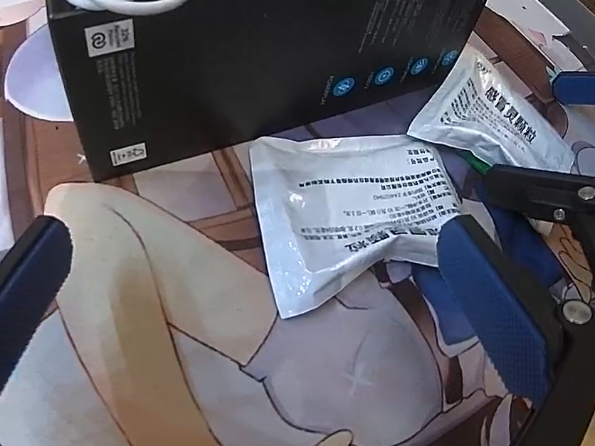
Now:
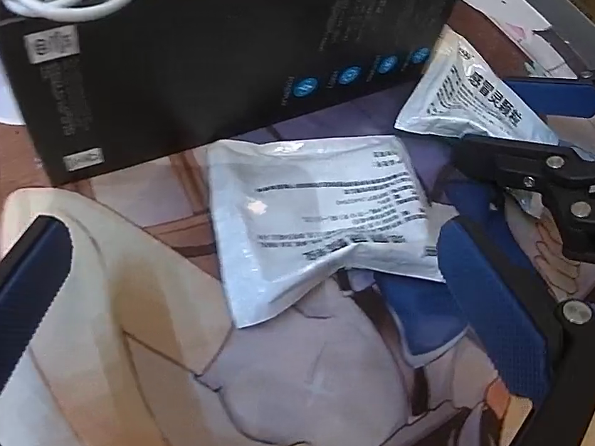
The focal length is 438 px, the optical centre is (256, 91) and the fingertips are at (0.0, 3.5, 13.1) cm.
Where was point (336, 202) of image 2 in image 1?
[373, 197]
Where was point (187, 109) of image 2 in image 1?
[230, 106]
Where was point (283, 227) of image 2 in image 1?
[325, 220]
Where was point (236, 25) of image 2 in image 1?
[283, 24]
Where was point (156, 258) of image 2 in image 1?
[201, 252]
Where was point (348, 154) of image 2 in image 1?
[384, 151]
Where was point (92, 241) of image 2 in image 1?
[136, 235]
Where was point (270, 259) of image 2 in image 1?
[313, 252]
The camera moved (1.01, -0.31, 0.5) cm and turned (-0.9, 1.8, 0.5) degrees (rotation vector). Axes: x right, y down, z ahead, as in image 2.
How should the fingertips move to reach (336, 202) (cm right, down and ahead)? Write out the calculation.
Same point in image 1: (373, 197)
Lens distortion: too large to triangulate
Estimated depth: about 14.8 cm
Right of the camera: about 2.8 cm
Down from the camera: about 3.9 cm
Offset = (right, down, depth) - fingertips = (2.8, 3.9, 14.8) - (0.0, 3.5, 13.1) = (2.8, 0.4, 1.7) cm
Between the fingers? no
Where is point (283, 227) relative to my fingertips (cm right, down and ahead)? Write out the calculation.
Same point in image 1: (325, 220)
Lens distortion: small
With the camera's turn undone = (325, 220) rotated by (0.9, -1.8, -0.5) degrees = (312, 211)
Parallax in x = 312 - 283 = 29 px
Pixels from centre = 312 - 256 = 56 px
Depth = (focal length * move right - pixels from centre * move ahead) / parallax = (438 * 1.01 - 56 * 0.5) / 29 = (442.38 - 28) / 29 = 414.38 / 29 = 14.3 cm
Right of the camera: about 0.9 cm
Down from the camera: about 4.6 cm
Offset = (right, down, depth) - fingertips = (0.9, 4.6, 14.3) - (0.0, 3.5, 13.1) = (0.9, 1.1, 1.2) cm
Between the fingers? maybe
